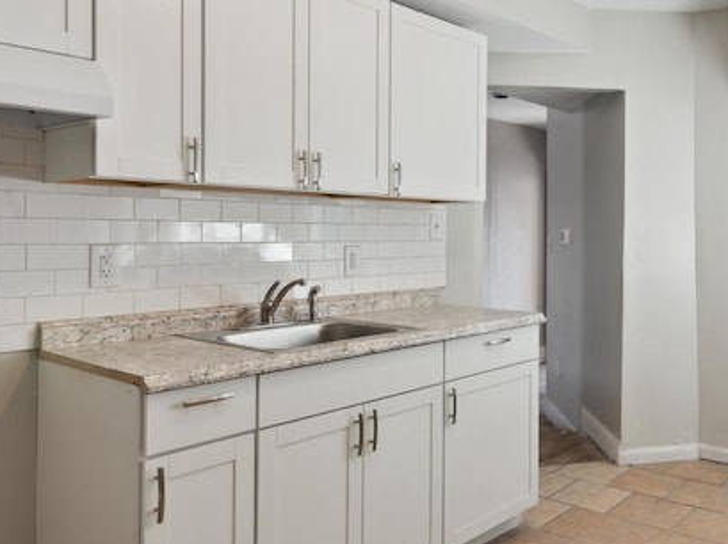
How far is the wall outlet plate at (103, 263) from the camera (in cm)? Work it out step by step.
Opposite edges: (103, 244), (103, 287)
Physical size ≈ 14.1 cm
Size in the image = 287 - 244 = 43 px
Focal length ≈ 720 px
Depth = focal length × physical size / size in the image = 720 × 14.1 / 43 = 236.1 cm
